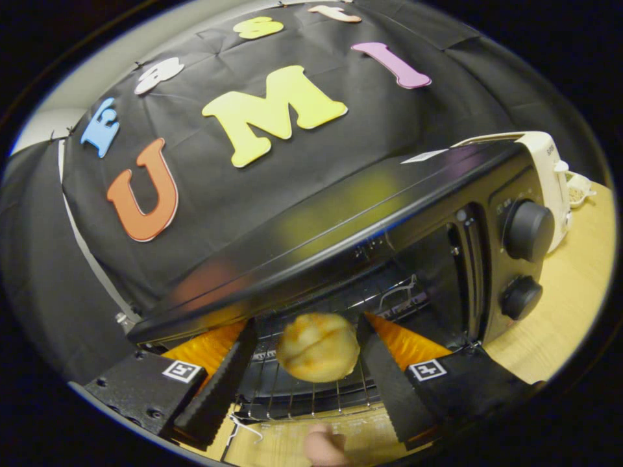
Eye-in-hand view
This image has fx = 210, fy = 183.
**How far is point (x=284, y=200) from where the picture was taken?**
47.3 cm

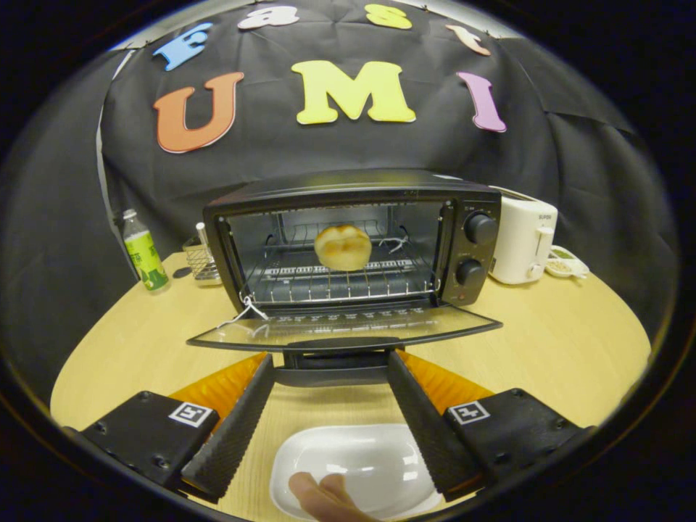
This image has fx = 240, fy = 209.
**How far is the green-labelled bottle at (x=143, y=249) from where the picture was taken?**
32.7 cm

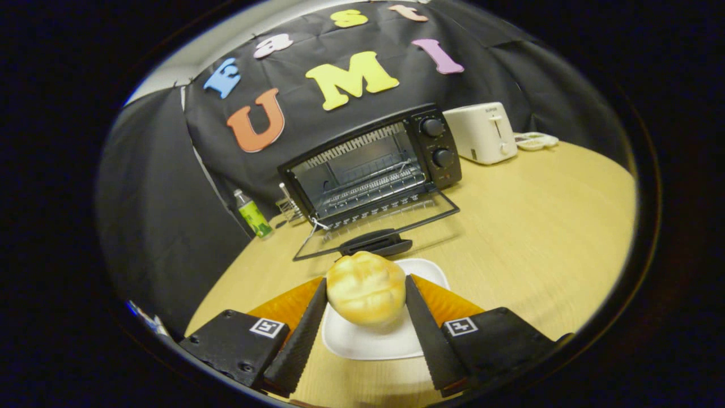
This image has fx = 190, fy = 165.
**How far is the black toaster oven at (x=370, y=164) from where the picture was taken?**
52.1 cm

